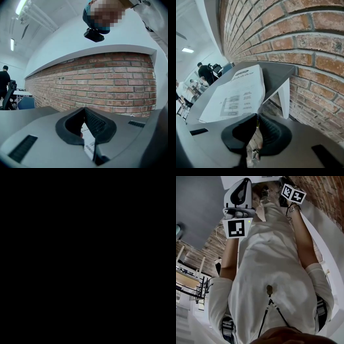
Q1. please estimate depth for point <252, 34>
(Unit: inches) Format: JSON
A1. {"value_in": 10.6}

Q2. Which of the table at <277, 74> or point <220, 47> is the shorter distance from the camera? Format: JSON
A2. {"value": "table at <277, 74>"}

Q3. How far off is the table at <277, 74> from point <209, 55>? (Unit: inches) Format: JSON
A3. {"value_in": 213.1}

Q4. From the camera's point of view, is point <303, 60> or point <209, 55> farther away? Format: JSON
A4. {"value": "point <209, 55>"}

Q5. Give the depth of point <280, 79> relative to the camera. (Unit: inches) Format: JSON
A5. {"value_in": 7.1}

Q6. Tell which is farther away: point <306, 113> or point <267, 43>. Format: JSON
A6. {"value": "point <306, 113>"}

